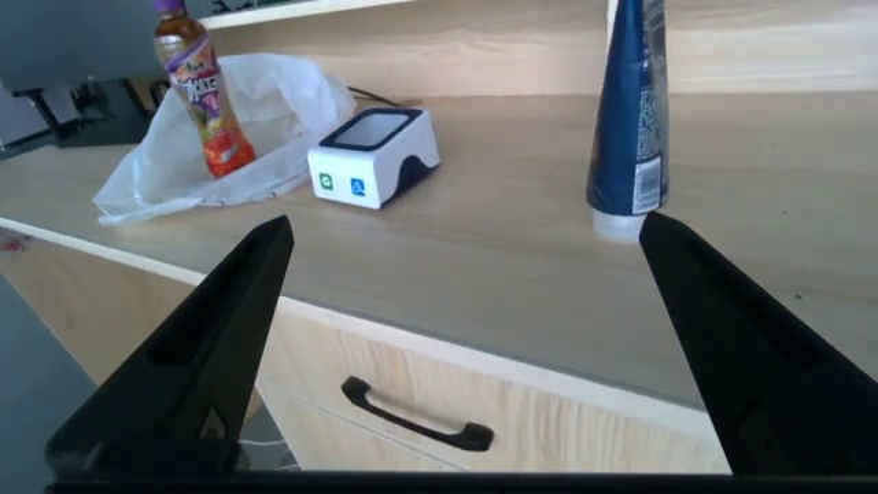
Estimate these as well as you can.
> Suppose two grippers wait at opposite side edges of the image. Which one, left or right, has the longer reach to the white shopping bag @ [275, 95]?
right
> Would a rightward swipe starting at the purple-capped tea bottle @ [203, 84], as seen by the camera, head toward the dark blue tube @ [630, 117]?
yes
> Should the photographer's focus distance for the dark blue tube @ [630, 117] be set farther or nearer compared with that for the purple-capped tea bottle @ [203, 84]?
nearer
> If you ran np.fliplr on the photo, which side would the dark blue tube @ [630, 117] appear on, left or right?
left
